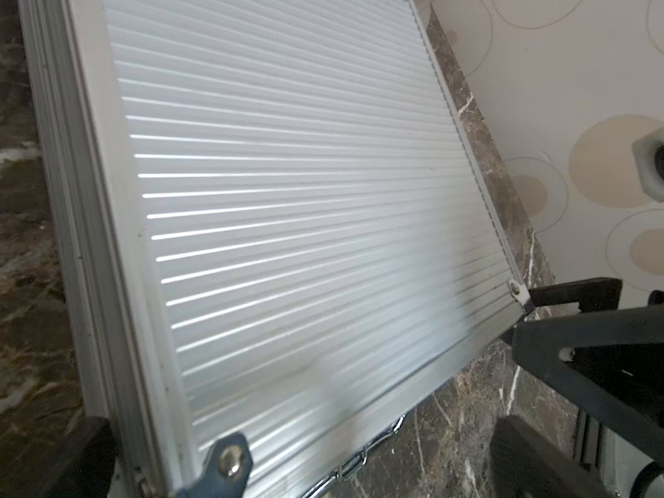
> Which direction, up or down in its own view, must the hand go to point right at the ribbed silver case located at (283, 249)?
A. down
B. up
B
> From where this photo was taken, how far away is the ribbed silver case located at (283, 249)?
A. 18cm
B. 8cm
C. 26cm
D. 12cm
D
